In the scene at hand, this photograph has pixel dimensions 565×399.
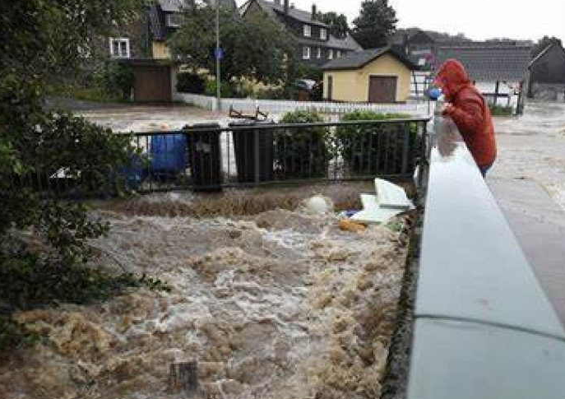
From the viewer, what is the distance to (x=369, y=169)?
28.8 ft

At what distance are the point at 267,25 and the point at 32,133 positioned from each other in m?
27.8

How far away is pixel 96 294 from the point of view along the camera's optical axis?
4.81 meters

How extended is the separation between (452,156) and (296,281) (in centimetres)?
238

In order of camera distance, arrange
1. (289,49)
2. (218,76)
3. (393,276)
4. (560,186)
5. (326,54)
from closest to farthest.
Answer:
(393,276) < (560,186) < (218,76) < (289,49) < (326,54)

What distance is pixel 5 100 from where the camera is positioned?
146 inches

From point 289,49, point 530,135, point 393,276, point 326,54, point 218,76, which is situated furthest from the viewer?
point 326,54

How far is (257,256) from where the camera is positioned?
20.1 ft

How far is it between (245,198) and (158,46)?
123ft

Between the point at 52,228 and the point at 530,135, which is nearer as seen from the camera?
the point at 52,228

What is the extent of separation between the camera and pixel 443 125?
5309mm

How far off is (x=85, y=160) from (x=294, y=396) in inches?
104

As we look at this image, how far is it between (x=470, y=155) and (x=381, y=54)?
30933 millimetres

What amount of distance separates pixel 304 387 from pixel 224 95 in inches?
1126

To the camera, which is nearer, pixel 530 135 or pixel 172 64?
pixel 530 135

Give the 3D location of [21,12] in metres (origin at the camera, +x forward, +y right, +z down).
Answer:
(3.74, -1.87, -1.34)

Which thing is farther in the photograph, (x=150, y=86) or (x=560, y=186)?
(x=150, y=86)

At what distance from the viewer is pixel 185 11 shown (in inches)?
1266

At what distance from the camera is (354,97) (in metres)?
34.0

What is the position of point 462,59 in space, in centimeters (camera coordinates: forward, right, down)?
(3660, 1284, -997)

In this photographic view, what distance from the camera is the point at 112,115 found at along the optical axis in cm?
2496

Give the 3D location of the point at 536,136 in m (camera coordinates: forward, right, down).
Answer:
(18.66, 9.25, -2.31)

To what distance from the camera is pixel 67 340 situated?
425 centimetres
